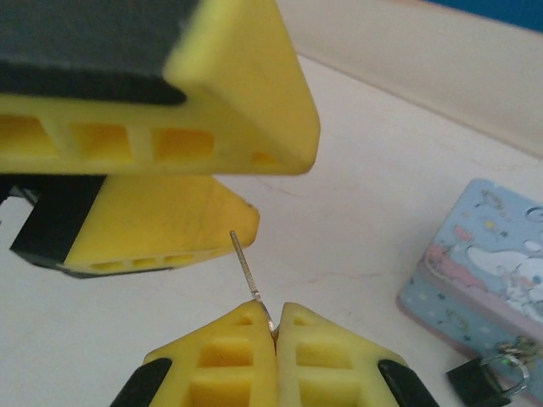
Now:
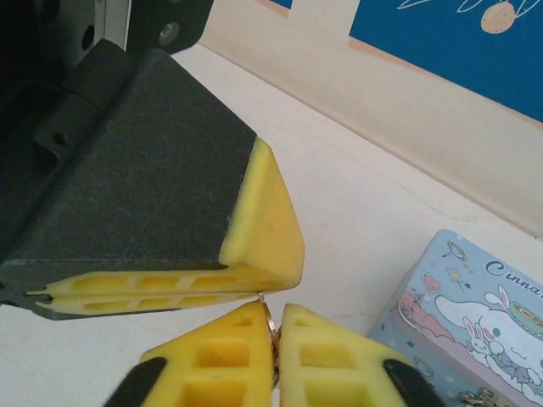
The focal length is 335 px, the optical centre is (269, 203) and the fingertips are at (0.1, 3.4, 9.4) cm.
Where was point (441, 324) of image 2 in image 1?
[473, 274]
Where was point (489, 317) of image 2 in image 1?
[528, 265]
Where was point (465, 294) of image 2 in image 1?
[501, 243]
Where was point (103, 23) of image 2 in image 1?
out of view
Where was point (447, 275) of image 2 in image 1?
[481, 224]
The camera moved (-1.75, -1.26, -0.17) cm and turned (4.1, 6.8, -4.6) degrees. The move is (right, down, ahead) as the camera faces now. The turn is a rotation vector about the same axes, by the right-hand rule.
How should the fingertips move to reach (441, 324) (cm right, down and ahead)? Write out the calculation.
In image 1: (473, 274)
Lens distortion: small
Without the rotation = (473, 274) rotated by (-4.1, -6.8, 4.6) degrees = (418, 308)
Disparity in x = 418 − 441 = -23 px
Pixels from centre = 418 − 269 = 149 px
Depth = (focal length × move right − pixels from centre × move ahead) / disparity = (335 × (-1.75) − 149 × (-0.17)) / (-23) = (-586.25 − (-25.33)) / (-23) = -560.92 / (-23) = 24.4 cm
Right of the camera ≈ 12.7 cm
Down from the camera ≈ 8.9 cm
Offset = (right, down, depth) − fingertips = (12.7, 8.9, 24.4) − (0.1, 3.4, 9.4) = (12.6, 5.5, 15.0) cm
Between the fingers? no
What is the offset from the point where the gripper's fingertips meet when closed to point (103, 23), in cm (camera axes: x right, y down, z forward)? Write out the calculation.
In image 1: out of view, so can't triangulate
Estimated depth ≈ 10.0 cm
Right of the camera = (x − centre x) × depth / focal length = (103 − 269) × 10.0 / 335 = -5.0 cm
Down from the camera = (y − centre y) × depth / focal length = (23 − 203) × 10.0 / 335 = -5.4 cm
Offset = (right, down, depth) − fingertips = (-5.0, -5.4, 10.0) − (0.1, 3.4, 9.4) = (-5.1, -8.8, 0.6) cm
Between the fingers? no
